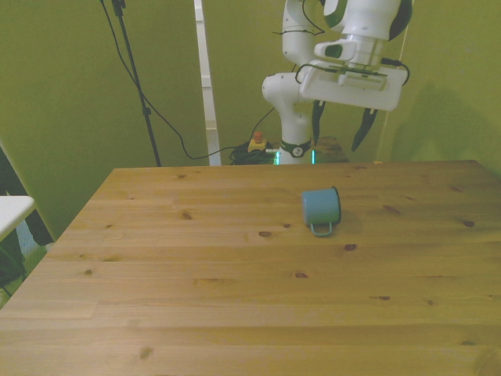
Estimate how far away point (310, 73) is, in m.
0.600
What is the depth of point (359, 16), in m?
0.546
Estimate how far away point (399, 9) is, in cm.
61.2
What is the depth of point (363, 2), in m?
0.533
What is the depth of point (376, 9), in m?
0.529
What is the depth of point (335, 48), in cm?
56.9
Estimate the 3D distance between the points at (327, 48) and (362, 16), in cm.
7.5
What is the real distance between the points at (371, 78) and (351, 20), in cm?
11.4
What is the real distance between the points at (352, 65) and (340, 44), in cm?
4.6
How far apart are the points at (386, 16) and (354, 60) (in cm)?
8.4
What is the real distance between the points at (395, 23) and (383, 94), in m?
0.149
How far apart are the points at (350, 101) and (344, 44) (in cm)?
11.1
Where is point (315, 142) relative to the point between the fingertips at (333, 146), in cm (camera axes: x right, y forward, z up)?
-4.3, -1.2, 0.5
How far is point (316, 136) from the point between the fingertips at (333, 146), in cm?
5.0
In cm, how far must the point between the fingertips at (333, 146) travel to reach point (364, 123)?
7.9
